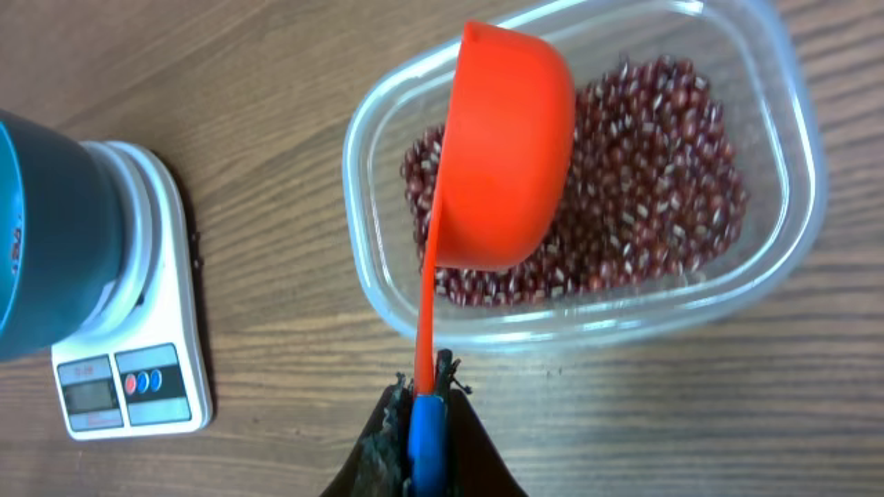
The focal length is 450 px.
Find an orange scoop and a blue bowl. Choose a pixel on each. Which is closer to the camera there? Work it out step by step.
Orange scoop: at (504, 158), depth ~ 10.5 cm
Blue bowl: at (60, 207), depth ~ 25.1 cm
Compare the depths: 10.5 < 25.1
Closer: orange scoop
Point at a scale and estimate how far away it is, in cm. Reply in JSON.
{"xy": [127, 363], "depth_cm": 32.4}
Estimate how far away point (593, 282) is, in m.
0.186
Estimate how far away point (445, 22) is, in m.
0.257
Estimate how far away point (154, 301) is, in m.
0.311
